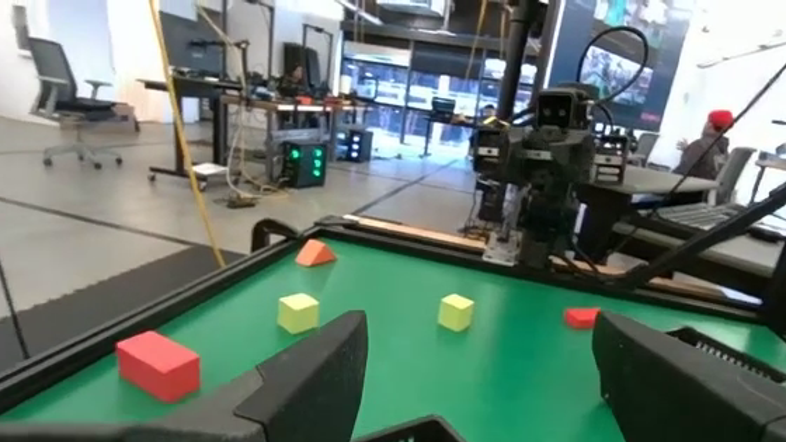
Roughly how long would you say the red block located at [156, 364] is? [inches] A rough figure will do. Estimated 3 inches.
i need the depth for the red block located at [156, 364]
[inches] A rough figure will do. Roughly 14 inches.
